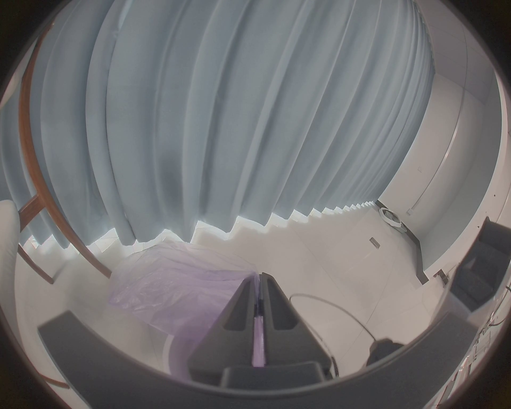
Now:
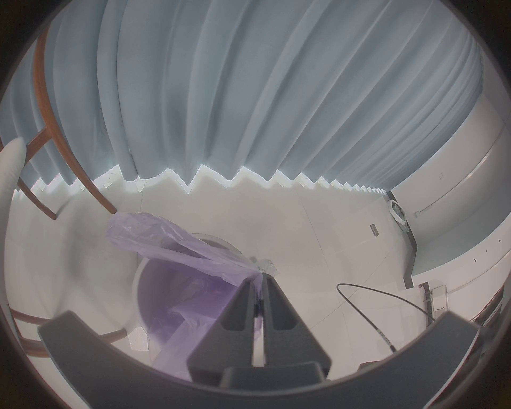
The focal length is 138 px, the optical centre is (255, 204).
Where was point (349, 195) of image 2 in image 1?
[341, 217]
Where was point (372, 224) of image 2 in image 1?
[371, 238]
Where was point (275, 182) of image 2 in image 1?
[271, 225]
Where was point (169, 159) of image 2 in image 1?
[165, 220]
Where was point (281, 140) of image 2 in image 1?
[271, 186]
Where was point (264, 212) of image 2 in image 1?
[268, 257]
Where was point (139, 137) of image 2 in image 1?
[135, 202]
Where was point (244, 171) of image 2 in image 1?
[241, 221]
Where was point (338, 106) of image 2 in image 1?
[315, 144]
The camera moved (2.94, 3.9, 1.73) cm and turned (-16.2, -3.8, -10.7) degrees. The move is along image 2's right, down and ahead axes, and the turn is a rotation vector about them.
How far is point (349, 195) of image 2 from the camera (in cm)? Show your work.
Same point in image 1: (341, 217)
Lens distortion: too large to triangulate
Depth by eye: about 106.0 cm
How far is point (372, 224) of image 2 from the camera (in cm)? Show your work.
Same point in image 1: (371, 238)
Lens distortion: too large to triangulate
Depth by eye: about 99.0 cm
